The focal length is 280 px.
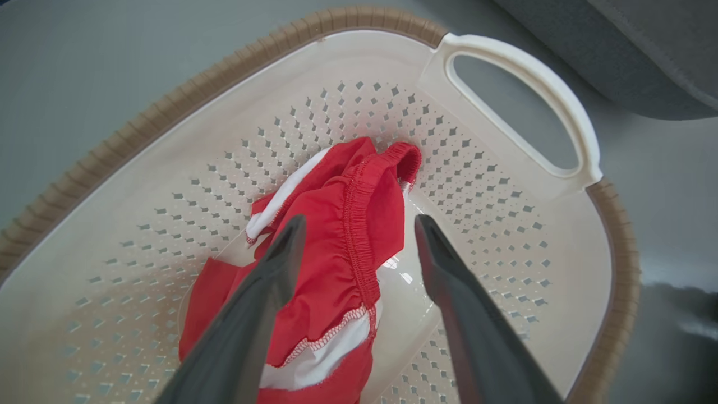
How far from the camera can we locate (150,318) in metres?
0.196

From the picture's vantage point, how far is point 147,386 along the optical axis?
0.168m

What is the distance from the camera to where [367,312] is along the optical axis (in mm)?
175

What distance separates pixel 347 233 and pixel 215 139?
0.100m

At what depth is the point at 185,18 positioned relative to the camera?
11.41 inches

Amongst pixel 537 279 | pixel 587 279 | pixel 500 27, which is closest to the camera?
pixel 587 279

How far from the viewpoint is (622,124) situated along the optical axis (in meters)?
0.363

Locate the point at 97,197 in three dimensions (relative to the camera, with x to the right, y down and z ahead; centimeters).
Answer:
(-12.9, -0.9, 12.7)

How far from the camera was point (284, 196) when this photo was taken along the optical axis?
0.212m

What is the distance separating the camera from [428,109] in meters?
0.199

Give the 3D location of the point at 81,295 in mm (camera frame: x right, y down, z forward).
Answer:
(-158, 46, 144)

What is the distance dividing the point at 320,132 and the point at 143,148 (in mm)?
131

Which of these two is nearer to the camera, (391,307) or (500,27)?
(391,307)

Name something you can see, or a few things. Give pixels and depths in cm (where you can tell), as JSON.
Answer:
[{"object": "side handle", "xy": [560, 111]}, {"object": "red garment", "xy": [348, 235], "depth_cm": 17.9}]

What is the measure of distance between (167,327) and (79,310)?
0.252 feet

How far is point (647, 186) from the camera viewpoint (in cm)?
35.8

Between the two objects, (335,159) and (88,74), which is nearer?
(335,159)

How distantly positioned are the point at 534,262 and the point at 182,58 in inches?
15.02
